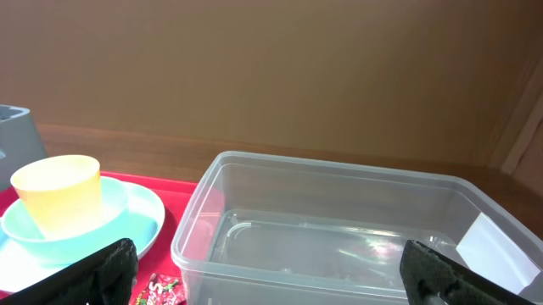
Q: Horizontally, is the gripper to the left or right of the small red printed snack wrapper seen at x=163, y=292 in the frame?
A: right
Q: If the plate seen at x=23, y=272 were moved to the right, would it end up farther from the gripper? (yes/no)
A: no
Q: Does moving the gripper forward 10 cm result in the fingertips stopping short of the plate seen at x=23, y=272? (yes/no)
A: yes
